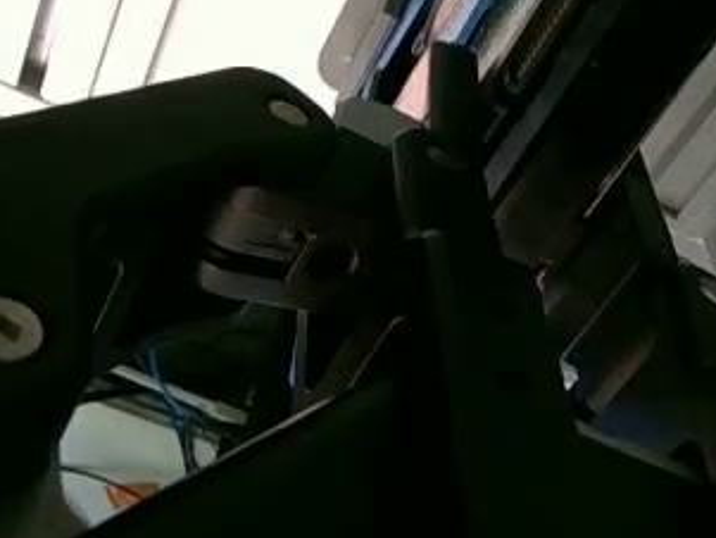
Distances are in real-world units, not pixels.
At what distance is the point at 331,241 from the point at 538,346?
0.03 m

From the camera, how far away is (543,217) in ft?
0.44

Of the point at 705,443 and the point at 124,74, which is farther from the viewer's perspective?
the point at 124,74

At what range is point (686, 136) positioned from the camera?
30.0cm

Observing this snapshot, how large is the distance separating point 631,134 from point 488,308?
0.05 m

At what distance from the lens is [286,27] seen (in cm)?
31.2

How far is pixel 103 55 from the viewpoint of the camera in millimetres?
328

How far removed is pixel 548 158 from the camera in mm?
131

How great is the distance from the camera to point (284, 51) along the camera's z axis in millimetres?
317

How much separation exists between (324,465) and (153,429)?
4.534 ft

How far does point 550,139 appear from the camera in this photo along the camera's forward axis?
130 millimetres

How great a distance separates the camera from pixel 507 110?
13.5 cm

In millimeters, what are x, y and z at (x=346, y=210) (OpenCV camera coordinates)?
(-1, -7, 111)

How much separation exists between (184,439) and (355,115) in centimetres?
130.2

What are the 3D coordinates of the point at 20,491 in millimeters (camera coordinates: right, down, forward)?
(-25, 17, 74)

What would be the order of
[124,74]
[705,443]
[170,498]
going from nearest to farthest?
[170,498] < [705,443] < [124,74]

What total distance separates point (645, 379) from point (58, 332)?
75 millimetres

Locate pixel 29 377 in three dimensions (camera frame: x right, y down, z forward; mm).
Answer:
(-23, 8, 71)

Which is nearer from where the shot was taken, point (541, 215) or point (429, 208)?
point (429, 208)

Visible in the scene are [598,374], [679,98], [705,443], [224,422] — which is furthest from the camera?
[224,422]

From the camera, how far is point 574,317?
137 mm

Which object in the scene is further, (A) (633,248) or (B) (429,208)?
(A) (633,248)

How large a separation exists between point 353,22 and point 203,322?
0.21 m
